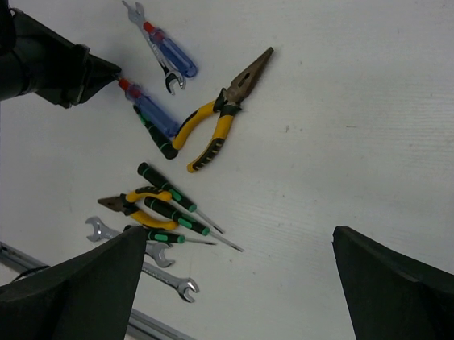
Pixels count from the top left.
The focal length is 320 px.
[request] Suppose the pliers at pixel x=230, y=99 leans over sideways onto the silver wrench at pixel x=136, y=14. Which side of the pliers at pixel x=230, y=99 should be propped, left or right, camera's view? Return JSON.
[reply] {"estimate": "left"}
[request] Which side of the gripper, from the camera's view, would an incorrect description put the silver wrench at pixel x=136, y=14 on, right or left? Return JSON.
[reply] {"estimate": "right"}
